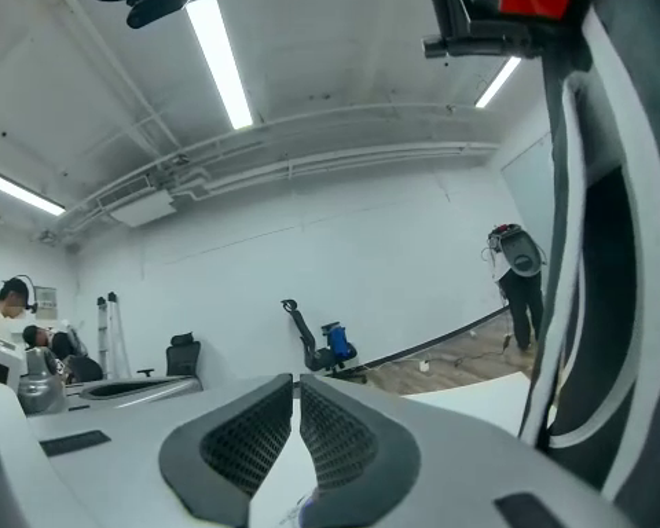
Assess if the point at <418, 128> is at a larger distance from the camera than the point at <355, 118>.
Yes
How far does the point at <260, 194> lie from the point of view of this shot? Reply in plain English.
2.81 m from the camera.
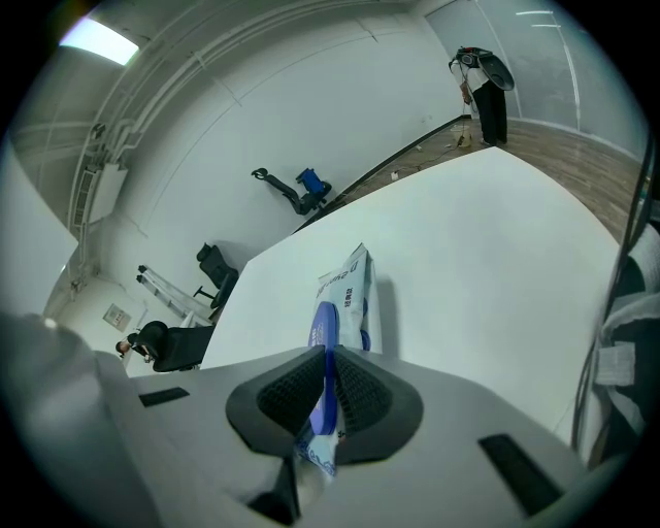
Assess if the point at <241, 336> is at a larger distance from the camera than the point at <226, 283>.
No
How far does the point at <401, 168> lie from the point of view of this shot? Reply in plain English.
1.89 m from the camera.
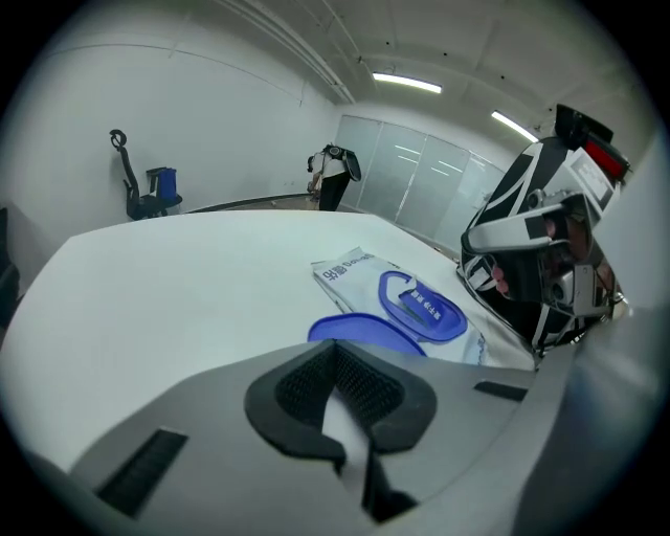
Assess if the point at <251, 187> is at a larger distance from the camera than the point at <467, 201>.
No
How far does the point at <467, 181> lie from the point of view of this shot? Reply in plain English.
2.69 m from the camera.
